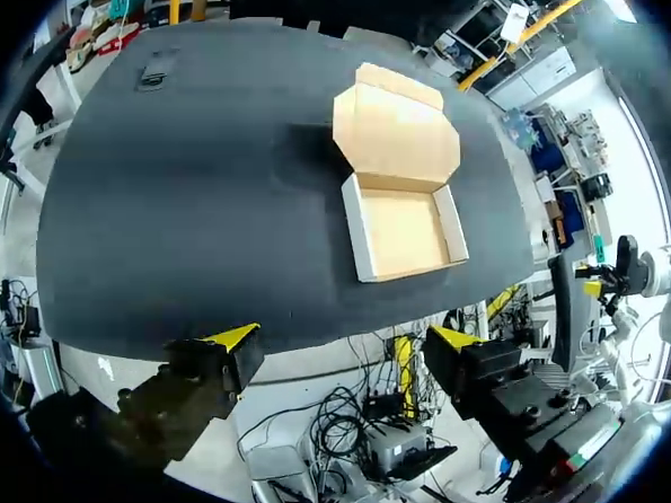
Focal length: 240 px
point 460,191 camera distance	45.9 cm
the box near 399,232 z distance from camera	36.1 cm
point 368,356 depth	107.3 cm
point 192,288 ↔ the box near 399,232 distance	30.1 cm
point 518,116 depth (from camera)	241.2 cm
